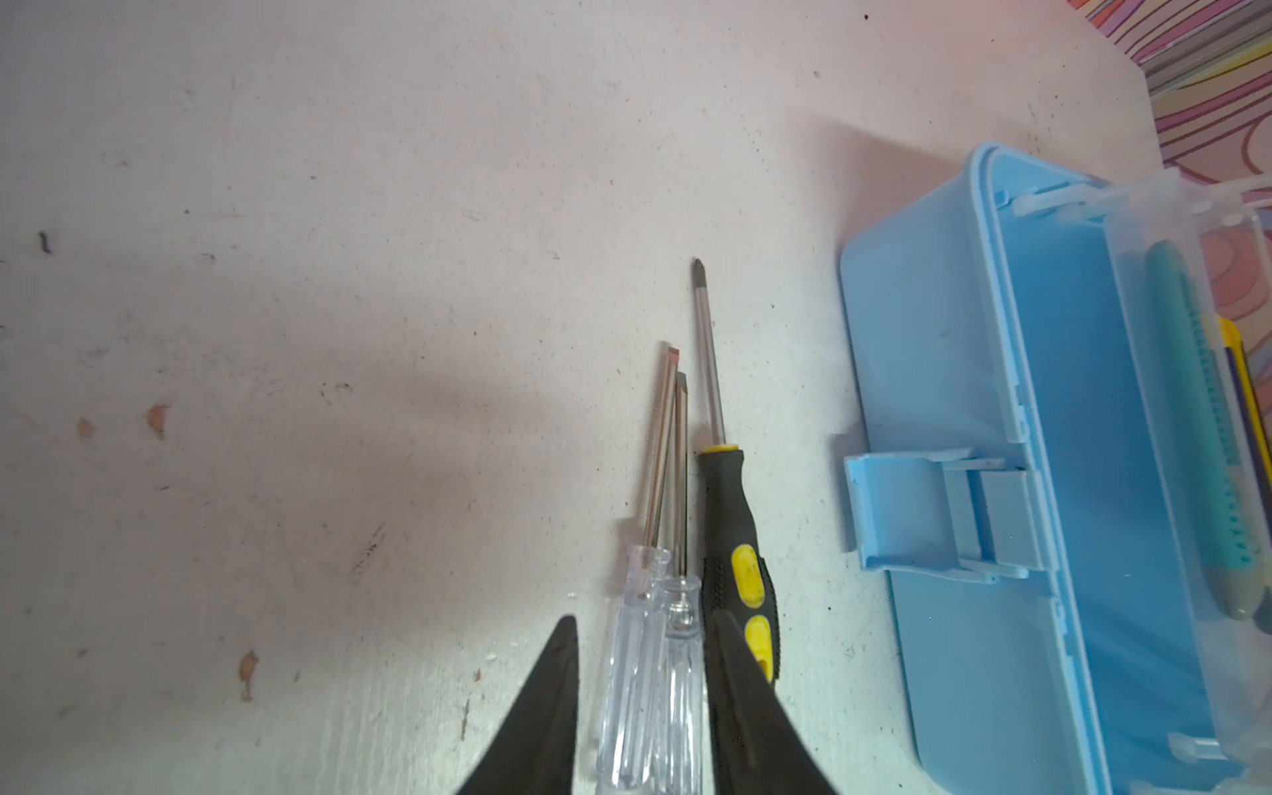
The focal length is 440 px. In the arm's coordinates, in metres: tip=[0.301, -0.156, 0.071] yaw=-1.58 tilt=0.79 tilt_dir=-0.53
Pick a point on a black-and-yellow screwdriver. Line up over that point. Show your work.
Black-and-yellow screwdriver: pixel (733, 524)
Where the gripper would land: (553, 590)
Offset right in the image ≈ 0.061 m
Offset up in the image ≈ 0.020 m
Image right, in the arm's axes = (cos(yaw), sin(yaw)) = (cos(-1.58), sin(-1.58)) = (-0.009, -1.000)
Image up, in the arm's axes = (-sin(yaw), cos(yaw)) = (1.000, -0.009)
Move = offset right × image right + offset up × image up = 0.061 × (-0.009, -1.000) + 0.020 × (1.000, -0.009) = (0.019, -0.061) m
New position = tip + move = (0.301, -0.156) + (0.019, -0.061) = (0.320, -0.217) m
Length of the move = √(0.019² + (-0.061)²) = 0.064 m
Already lined up (within 0.02 m)? 0.064 ≥ 0.02, so no
